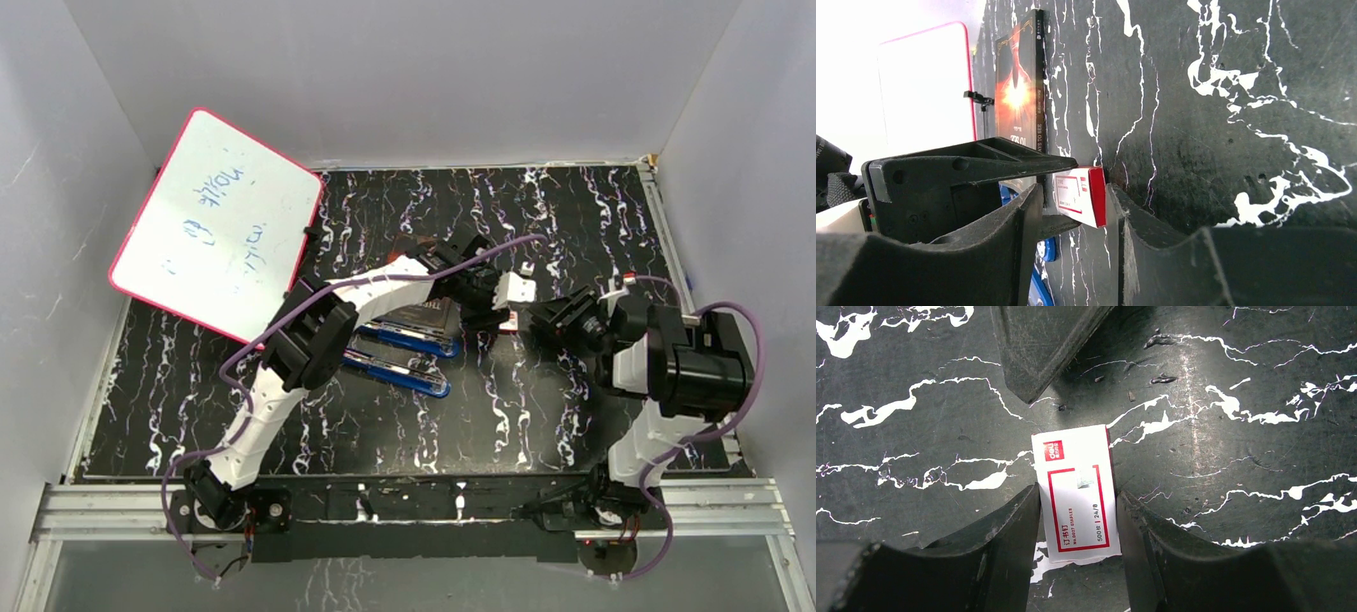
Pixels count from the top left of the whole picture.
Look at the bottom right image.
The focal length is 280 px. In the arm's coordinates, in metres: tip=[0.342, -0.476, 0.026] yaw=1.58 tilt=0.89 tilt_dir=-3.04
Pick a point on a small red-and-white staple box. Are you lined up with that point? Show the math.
Small red-and-white staple box: at (1078, 491)
Going straight down, the gripper lands at: (1077, 494)
Gap right in the image ≈ 0.002 m
Gap up in the image ≈ 0.002 m
Image right, in the arm's axes = (cos(yaw), sin(yaw)) = (cos(1.58), sin(1.58)) = (-0.009, 1.000)
Image up, in the arm's axes = (-sin(yaw), cos(yaw)) = (-1.000, -0.009)
Move = gap right × image right + gap up × image up = 0.002 × (-0.009, 1.000) + 0.002 × (-1.000, -0.009) = (-0.002, 0.002) m
New position = tip + move = (0.342, -0.476) + (-0.002, 0.002) = (0.340, -0.474) m
Distance to move = √((-0.002)² + 0.002²) = 0.003 m
Lined up (within 0.02 m)? 0.003 < 0.02, so yes
